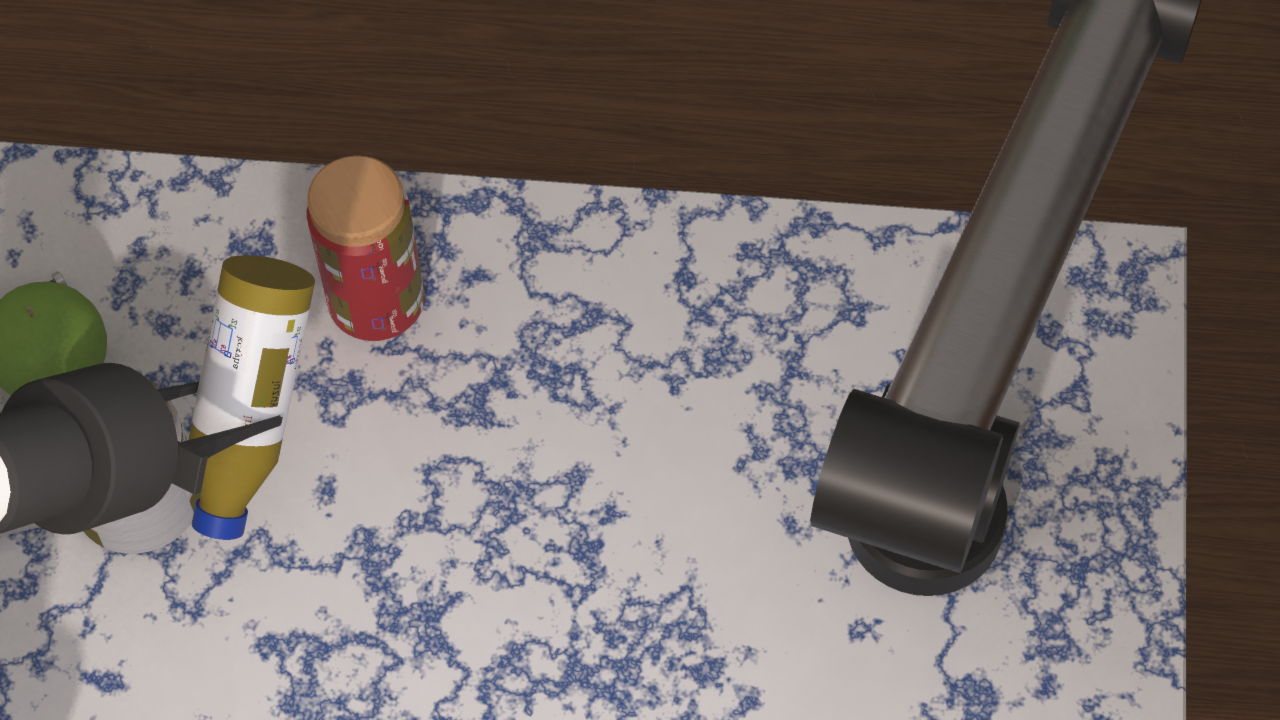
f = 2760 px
1. From where this photo was taken, how far away is the point at (102, 532)?
1.72 m
2. Would you say the bottle at (247, 381) lies more than 1 m from where the camera is?
yep
3. Compute the depth of the jar at (365, 248) in camera coordinates.
1.71 m
